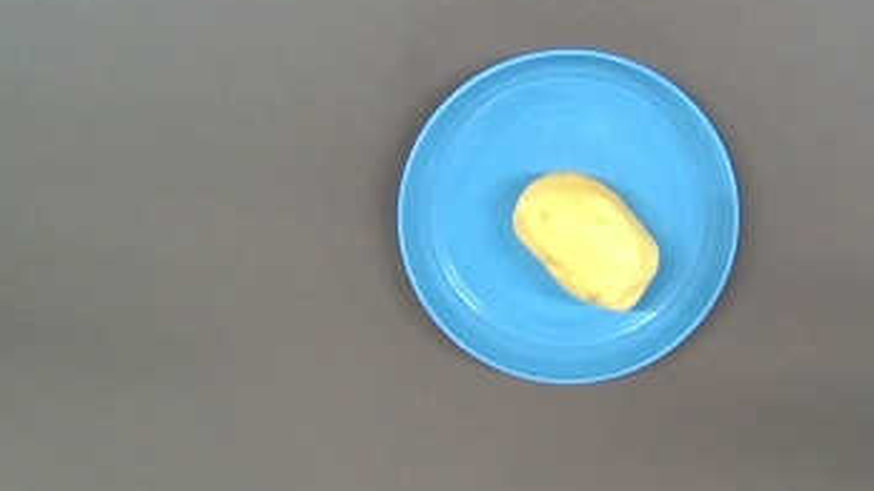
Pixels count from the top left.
Q: With columns numbered from the left edge, is the column shift that would bring the yellow potato to the centre positive or negative?
A: Negative
Q: With only a small cloth at hand, which would be easier to cover completely, the blue plate @ (592, 113) or the yellow potato?
A: The yellow potato
Q: After a vertical flip of this frame, where would the yellow potato appear: right or left?
A: Right
